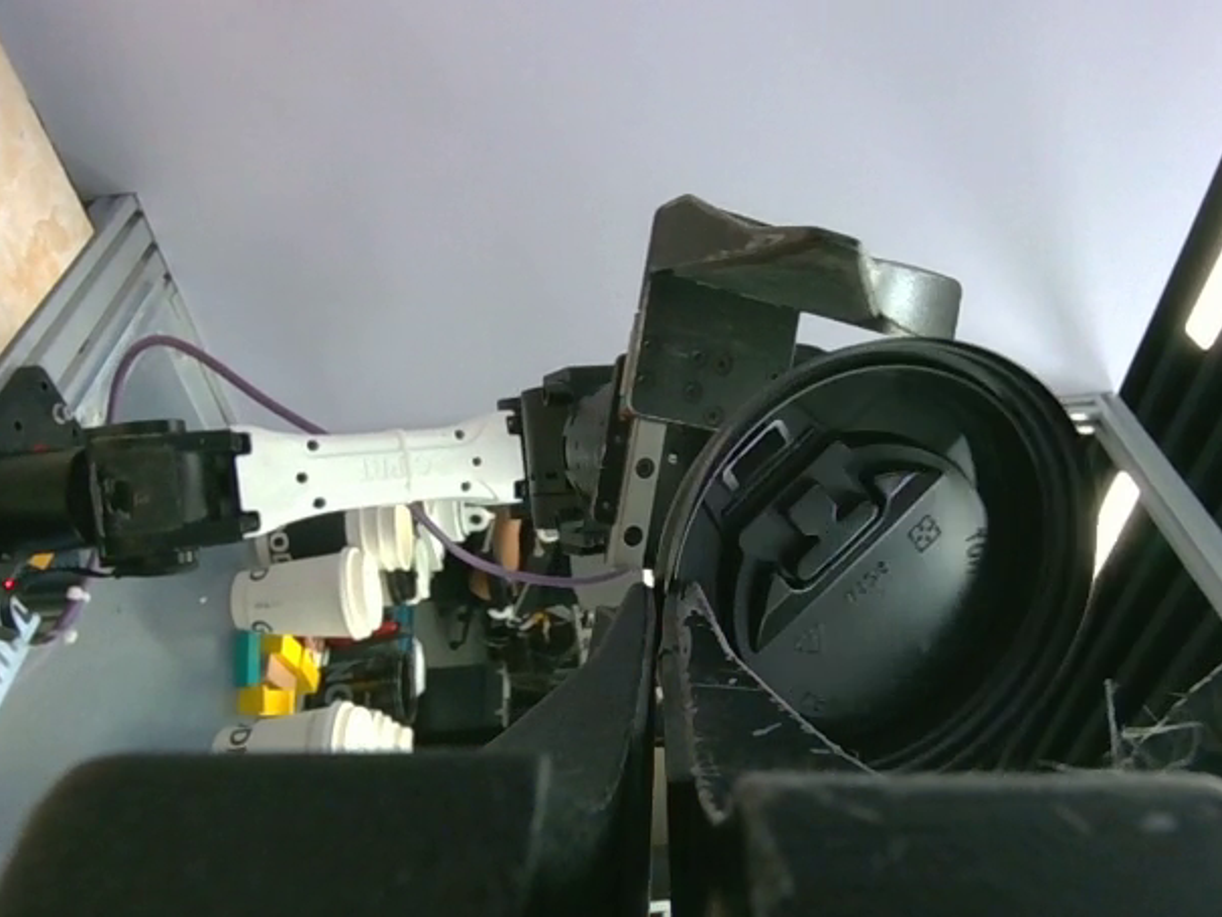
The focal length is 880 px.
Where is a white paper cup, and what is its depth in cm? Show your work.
Position in the image: (306, 596)
Edges: (233, 618), (381, 587)
Size in pixels = sqrt((381 - 233)^2 + (618 - 587)^2) = 151 px
True size ≈ 13.9 cm
Depth = focal length * true size / size in pixels = 880 * 13.9 / 151 = 81.0 cm
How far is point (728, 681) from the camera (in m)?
0.097
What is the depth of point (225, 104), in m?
0.670
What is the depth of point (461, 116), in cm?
69.4
